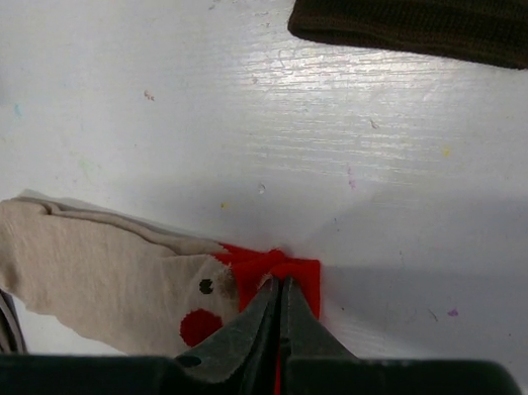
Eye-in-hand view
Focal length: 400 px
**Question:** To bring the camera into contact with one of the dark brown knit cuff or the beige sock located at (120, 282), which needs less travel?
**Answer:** the dark brown knit cuff

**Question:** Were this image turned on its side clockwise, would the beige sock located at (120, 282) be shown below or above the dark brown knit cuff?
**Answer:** above

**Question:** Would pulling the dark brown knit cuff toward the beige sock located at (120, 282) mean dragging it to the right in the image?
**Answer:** no

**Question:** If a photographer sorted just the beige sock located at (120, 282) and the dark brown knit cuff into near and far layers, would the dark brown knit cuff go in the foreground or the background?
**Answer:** the foreground

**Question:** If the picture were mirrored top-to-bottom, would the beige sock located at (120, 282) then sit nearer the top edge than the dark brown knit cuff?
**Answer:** yes

